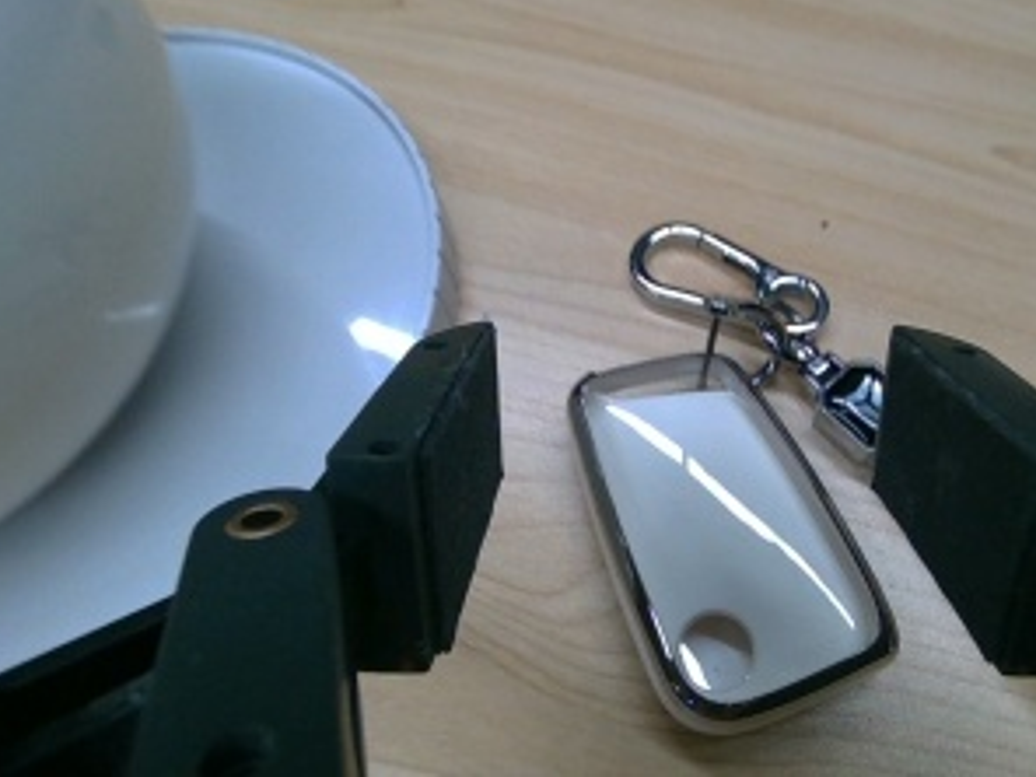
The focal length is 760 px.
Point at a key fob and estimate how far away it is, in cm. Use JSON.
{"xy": [729, 544], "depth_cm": 12.9}
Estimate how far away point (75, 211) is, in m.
0.096
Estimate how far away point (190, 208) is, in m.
0.125
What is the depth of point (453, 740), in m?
0.129
